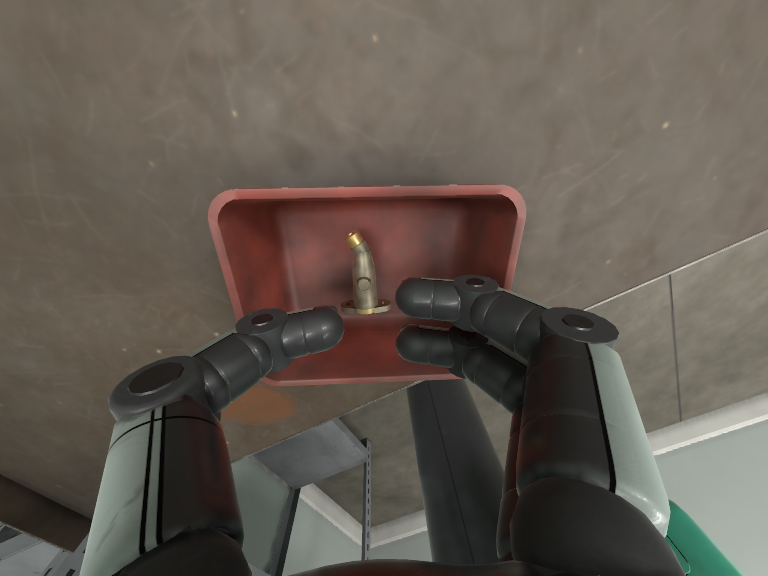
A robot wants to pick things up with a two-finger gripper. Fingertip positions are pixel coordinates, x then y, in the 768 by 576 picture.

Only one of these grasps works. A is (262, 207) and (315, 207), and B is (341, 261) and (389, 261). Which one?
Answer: B

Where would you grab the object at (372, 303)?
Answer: [[336, 263], [393, 261]]

